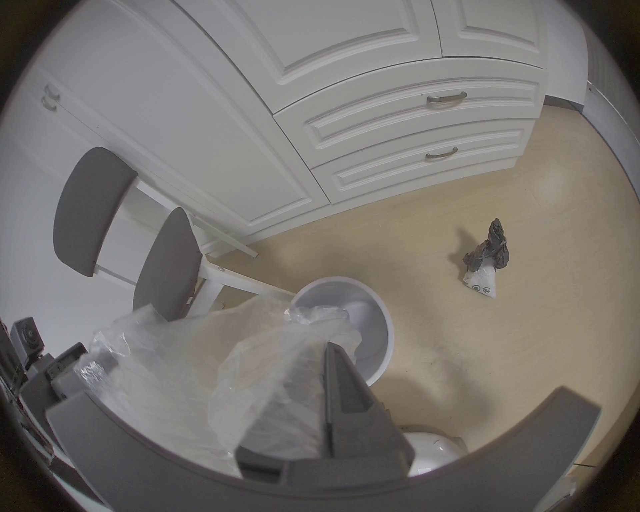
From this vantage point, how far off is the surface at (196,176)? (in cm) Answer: 42.5 centimetres
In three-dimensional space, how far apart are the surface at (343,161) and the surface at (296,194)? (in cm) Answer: 19.3 centimetres
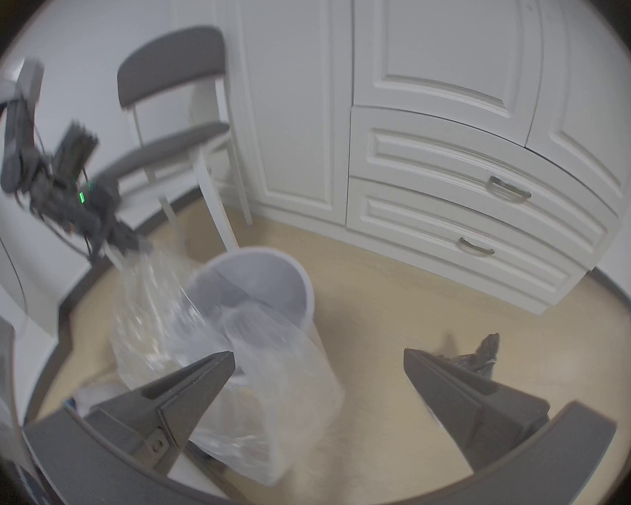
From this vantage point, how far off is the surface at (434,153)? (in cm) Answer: 34.6 centimetres
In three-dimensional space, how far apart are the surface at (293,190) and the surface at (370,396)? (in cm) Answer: 65.2 centimetres
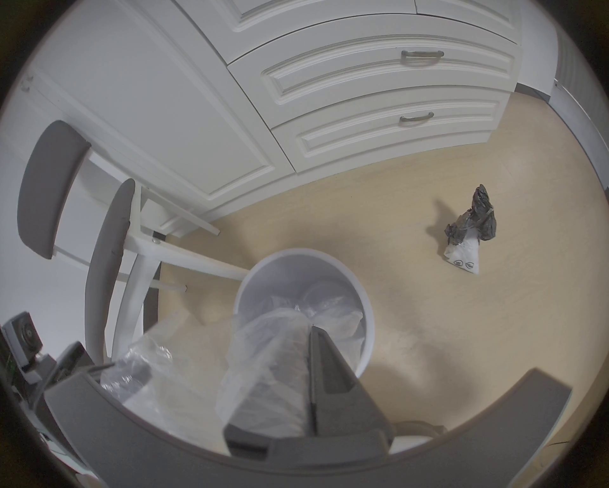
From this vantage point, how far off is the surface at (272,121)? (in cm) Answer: 34.1 centimetres
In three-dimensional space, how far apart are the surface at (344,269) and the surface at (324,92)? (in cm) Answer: 37.7 centimetres
